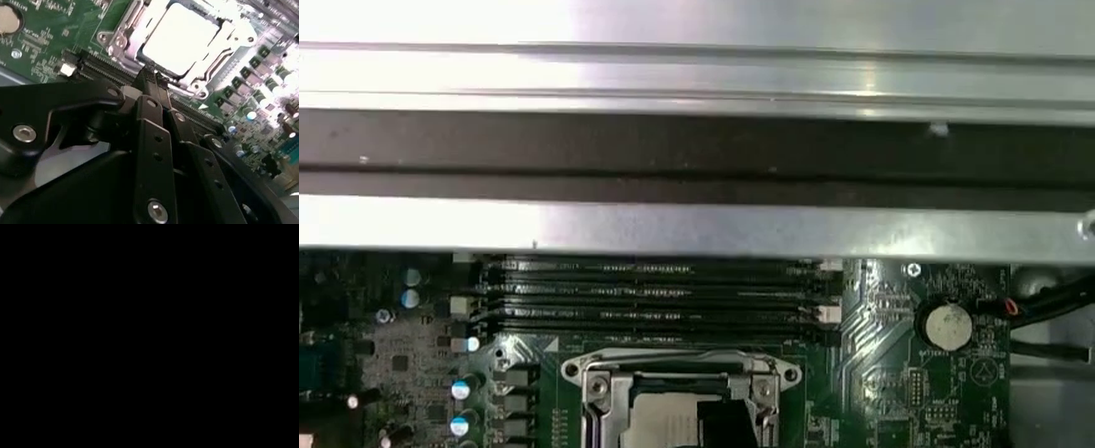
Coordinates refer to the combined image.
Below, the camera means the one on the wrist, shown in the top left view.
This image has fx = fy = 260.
Q: What's the camera depth reading for the socket at [180, 35]?
A: About 0.184 metres from the camera.
Q: How much distance separates the camera from the surface at [1, 77]?
A: Somewhere near 0.194 metres.
Q: How far does the surface at [185, 92] lie from the point of view of this shot?
A: Close to 0.217 metres.
